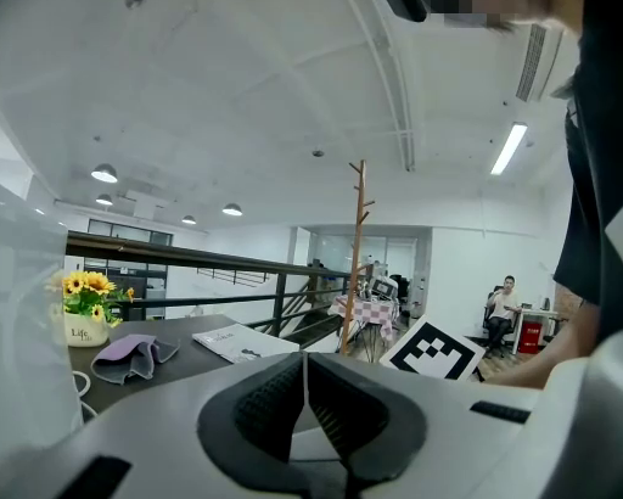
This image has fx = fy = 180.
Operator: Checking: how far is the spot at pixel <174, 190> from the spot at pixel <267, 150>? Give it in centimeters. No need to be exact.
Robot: 385 centimeters
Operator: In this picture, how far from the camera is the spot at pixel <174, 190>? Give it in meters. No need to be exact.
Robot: 5.24 meters
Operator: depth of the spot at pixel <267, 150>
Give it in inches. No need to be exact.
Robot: 152 inches
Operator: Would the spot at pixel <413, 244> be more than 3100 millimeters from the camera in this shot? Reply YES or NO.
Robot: YES
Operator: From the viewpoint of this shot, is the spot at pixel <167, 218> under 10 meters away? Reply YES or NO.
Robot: YES
